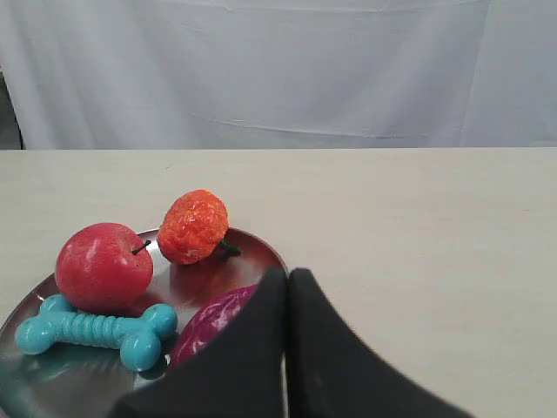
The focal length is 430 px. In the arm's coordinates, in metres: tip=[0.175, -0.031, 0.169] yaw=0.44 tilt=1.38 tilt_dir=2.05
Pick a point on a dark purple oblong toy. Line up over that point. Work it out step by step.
Dark purple oblong toy: at (213, 318)
Where the gripper would land: below the picture
Offset right in the picture ≈ -0.077 m
Offset up in the picture ≈ 0.153 m
Picture right, in the arm's axes = (cos(yaw), sin(yaw)) = (cos(0.44), sin(0.44)) = (0.905, 0.426)
Picture up, in the arm's axes = (-sin(yaw), cos(yaw)) = (-0.426, 0.905)
Move = offset right × picture right + offset up × picture up = -0.077 × (0.905, 0.426) + 0.153 × (-0.426, 0.905) = (-0.135, 0.106) m
Goal = tip + move = (0.175, -0.031) + (-0.135, 0.106) = (0.040, 0.075) m
Length of the move = √((-0.135)² + 0.106²) = 0.172 m
Lined up to begin with (within 0.02 m)? 0.172 ≥ 0.02, so no
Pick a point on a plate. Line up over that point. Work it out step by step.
Plate: at (196, 280)
Where the gripper would land: below the picture
Offset right in the picture ≈ -0.115 m
Offset up in the picture ≈ 0.240 m
Picture right, in the arm's axes = (cos(yaw), sin(yaw)) = (cos(0.44), sin(0.44)) = (0.905, 0.426)
Picture up, in the arm's axes = (-sin(yaw), cos(yaw)) = (-0.426, 0.905)
Move = offset right × picture right + offset up × picture up = -0.115 × (0.905, 0.426) + 0.240 × (-0.426, 0.905) = (-0.206, 0.168) m
Goal = tip + move = (0.175, -0.031) + (-0.206, 0.168) = (-0.031, 0.137) m
Length of the move = √((-0.206)² + 0.168²) = 0.266 m
Lined up to begin with (within 0.02 m)? 0.266 ≥ 0.02, so no
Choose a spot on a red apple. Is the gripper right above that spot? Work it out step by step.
Red apple: at (103, 266)
Where the gripper would land: below the picture
Offset right in the picture ≈ -0.175 m
Offset up in the picture ≈ 0.203 m
Picture right, in the arm's axes = (cos(yaw), sin(yaw)) = (cos(0.44), sin(0.44)) = (0.905, 0.426)
Picture up, in the arm's axes = (-sin(yaw), cos(yaw)) = (-0.426, 0.905)
Move = offset right × picture right + offset up × picture up = -0.175 × (0.905, 0.426) + 0.203 × (-0.426, 0.905) = (-0.245, 0.109) m
Goal = tip + move = (0.175, -0.031) + (-0.245, 0.109) = (-0.070, 0.078) m
Length of the move = √((-0.245)² + 0.109²) = 0.268 m
Lined up (within 0.02 m)? 0.268 ≥ 0.02, so no
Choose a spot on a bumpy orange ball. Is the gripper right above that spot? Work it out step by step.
Bumpy orange ball: at (193, 226)
Where the gripper would land: below the picture
Offset right in the picture ≈ -0.107 m
Offset up in the picture ≈ 0.259 m
Picture right, in the arm's axes = (cos(yaw), sin(yaw)) = (cos(0.44), sin(0.44)) = (0.905, 0.426)
Picture up, in the arm's axes = (-sin(yaw), cos(yaw)) = (-0.426, 0.905)
Move = offset right × picture right + offset up × picture up = -0.107 × (0.905, 0.426) + 0.259 × (-0.426, 0.905) = (-0.207, 0.189) m
Goal = tip + move = (0.175, -0.031) + (-0.207, 0.189) = (-0.032, 0.158) m
Length of the move = √((-0.207)² + 0.189²) = 0.280 m
Lined up (within 0.02 m)? 0.280 ≥ 0.02, so no
